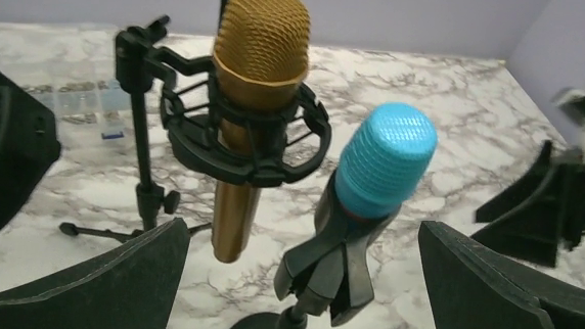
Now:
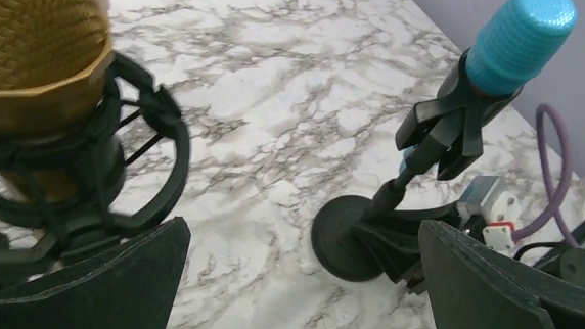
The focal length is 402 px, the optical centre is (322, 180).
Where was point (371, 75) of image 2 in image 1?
[471, 147]
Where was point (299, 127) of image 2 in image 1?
hidden
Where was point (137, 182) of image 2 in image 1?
hidden
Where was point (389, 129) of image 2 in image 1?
[479, 197]
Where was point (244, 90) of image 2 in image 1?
hidden
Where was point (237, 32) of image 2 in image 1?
[359, 93]
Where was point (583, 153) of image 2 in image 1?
out of view
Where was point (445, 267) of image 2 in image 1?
on the gripper
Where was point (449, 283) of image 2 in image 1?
on the gripper
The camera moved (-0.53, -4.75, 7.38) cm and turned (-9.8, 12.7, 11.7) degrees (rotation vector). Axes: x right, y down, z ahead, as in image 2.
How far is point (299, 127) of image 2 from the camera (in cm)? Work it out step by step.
In image 1: hidden, so can't triangulate
Depth by eye ~ 59.0 cm
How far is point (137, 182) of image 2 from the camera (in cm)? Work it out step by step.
In image 1: hidden, so can't triangulate
Depth by eye ~ 45.9 cm
